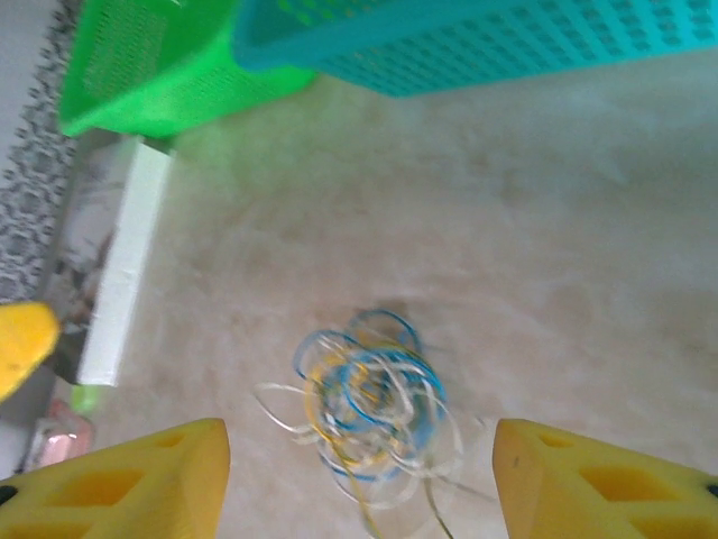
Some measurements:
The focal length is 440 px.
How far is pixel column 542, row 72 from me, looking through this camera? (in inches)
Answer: Somewhere near 9.1 in.
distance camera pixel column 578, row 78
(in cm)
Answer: About 22.4 cm from the camera.
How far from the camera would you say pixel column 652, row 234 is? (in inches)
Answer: About 7.4 in.
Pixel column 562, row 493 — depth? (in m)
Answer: Estimated at 0.065 m.
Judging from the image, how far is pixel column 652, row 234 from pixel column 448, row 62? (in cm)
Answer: It comes to 12.6 cm.
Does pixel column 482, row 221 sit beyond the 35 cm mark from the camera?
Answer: no
